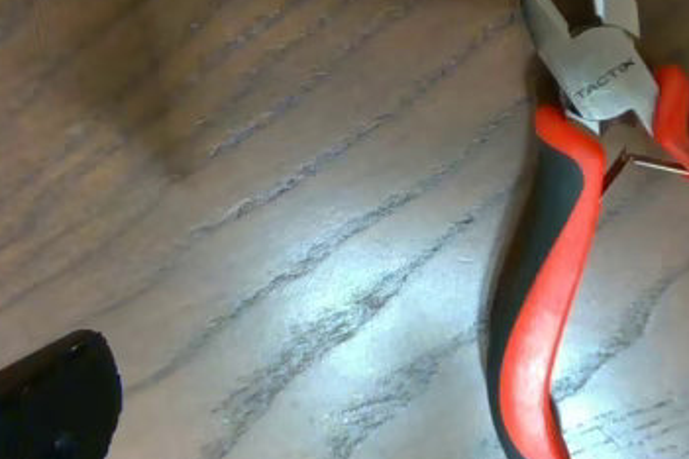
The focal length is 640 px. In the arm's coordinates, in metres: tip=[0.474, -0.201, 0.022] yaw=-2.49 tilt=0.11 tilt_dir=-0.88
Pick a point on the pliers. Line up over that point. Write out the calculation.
Pliers: at (609, 83)
Going straight down, the gripper lands at: (405, 276)
Gap right in the image: about 0.032 m
Gap up in the image: about 0.041 m
Image right, in the arm's axes = (cos(yaw), sin(yaw)) = (cos(-2.49), sin(-2.49)) = (-0.795, -0.606)
Image up, in the arm's axes = (-sin(yaw), cos(yaw)) = (0.606, -0.795)
Move = gap right * image right + gap up * image up = 0.032 * (-0.795, -0.606) + 0.041 * (0.606, -0.795) = (-0.001, -0.052) m
Target = tip + move = (0.474, -0.201) + (-0.001, -0.052) = (0.473, -0.253) m
Distance to move = sqrt((-0.001)^2 + (-0.052)^2) = 0.052 m
Already lined up (within 0.02 m)? 0.052 >= 0.02, so no
